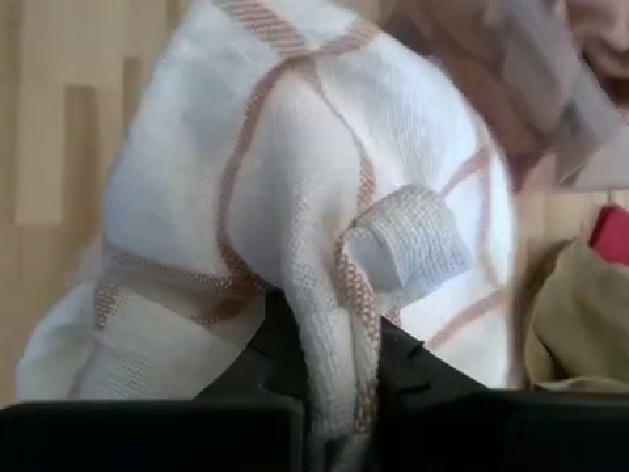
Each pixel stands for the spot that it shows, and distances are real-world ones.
* **point (564, 367) distance from point (303, 49):** 39.2 cm
* **point (131, 176) distance from viewpoint:** 13.3 cm
* **depth of point (303, 49):** 13.9 cm
* **deeper of point (557, 365) and point (70, 197):** point (557, 365)
* **point (143, 189) depth (from camera):** 13.1 cm
